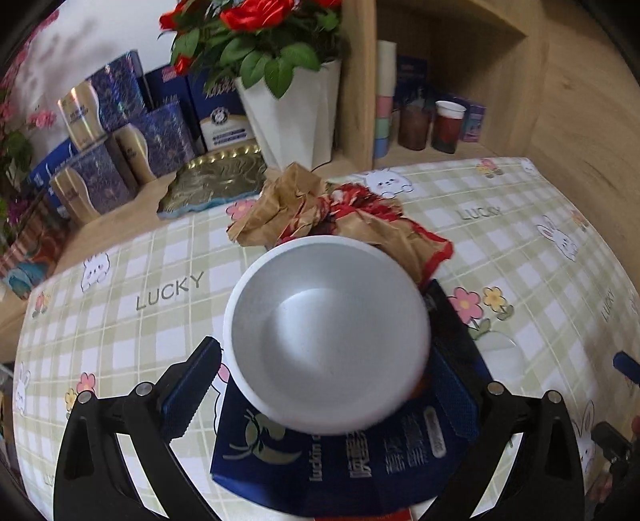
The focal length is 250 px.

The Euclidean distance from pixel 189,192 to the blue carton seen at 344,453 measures eighteen inches.
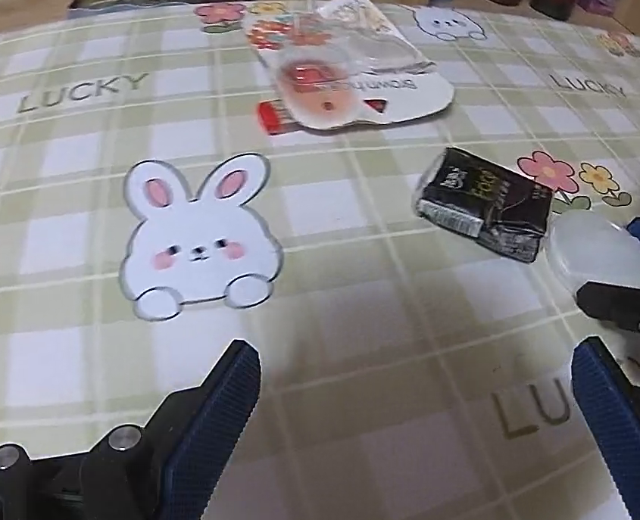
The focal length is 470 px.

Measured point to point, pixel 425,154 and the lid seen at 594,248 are four inches apart.
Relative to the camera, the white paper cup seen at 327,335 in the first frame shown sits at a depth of four inches.
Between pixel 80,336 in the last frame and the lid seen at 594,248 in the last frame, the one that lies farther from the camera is the lid seen at 594,248 in the last frame.
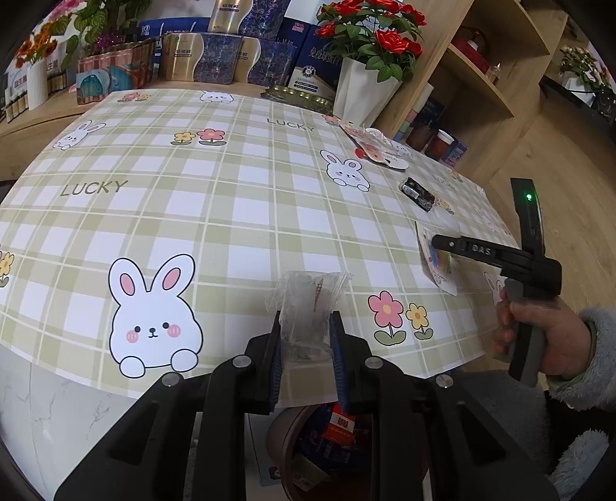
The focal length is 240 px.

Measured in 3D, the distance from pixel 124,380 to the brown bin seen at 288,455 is nine inches.
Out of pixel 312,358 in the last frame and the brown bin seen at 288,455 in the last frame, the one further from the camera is the brown bin seen at 288,455 in the last frame.
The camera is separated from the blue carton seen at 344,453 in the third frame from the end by four inches.
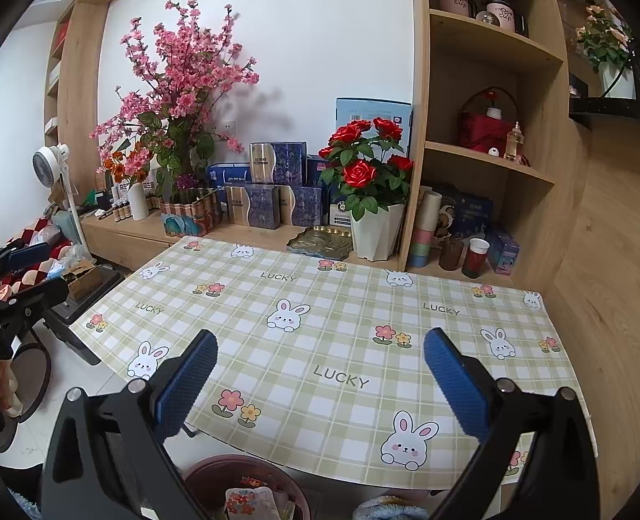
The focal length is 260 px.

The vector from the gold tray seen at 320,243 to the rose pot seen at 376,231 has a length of nine inches.
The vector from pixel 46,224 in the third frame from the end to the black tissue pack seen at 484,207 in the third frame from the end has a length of eight inches.
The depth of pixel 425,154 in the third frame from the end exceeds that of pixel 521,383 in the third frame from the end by three inches.
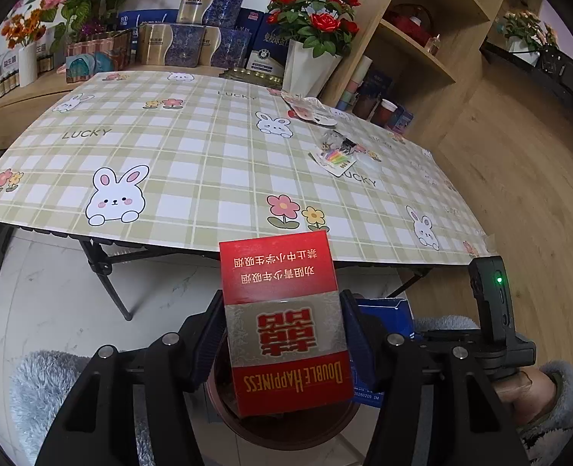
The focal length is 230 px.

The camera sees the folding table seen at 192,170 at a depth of eleven inches.
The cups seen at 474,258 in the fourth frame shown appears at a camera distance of twenty-seven inches.
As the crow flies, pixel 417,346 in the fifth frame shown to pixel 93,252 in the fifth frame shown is seventeen inches.
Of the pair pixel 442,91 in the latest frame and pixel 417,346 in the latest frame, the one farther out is pixel 442,91 in the latest frame.
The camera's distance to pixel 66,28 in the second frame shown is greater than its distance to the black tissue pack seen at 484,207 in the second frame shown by four inches.
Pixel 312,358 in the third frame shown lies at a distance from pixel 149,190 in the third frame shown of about nine inches.
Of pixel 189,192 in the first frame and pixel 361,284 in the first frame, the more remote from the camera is pixel 189,192 in the first frame.
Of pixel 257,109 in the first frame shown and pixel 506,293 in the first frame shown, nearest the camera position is pixel 506,293 in the first frame shown.
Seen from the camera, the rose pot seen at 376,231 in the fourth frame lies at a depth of twenty-nine inches.
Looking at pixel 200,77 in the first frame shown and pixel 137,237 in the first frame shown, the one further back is pixel 200,77 in the first frame shown.
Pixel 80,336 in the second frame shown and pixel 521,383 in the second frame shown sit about seven inches from each other.
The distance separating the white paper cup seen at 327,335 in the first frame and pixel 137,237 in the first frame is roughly thirteen inches.
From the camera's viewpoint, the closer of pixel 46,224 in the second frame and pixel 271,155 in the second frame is pixel 46,224 in the second frame.
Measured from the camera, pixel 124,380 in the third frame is four inches away.
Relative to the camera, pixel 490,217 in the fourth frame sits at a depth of thirty-four inches.
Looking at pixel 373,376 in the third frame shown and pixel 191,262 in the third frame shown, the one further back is pixel 191,262 in the third frame shown.
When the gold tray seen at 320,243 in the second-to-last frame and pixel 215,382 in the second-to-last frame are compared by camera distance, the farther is the gold tray seen at 320,243 in the second-to-last frame.
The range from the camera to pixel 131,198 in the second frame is eight inches.
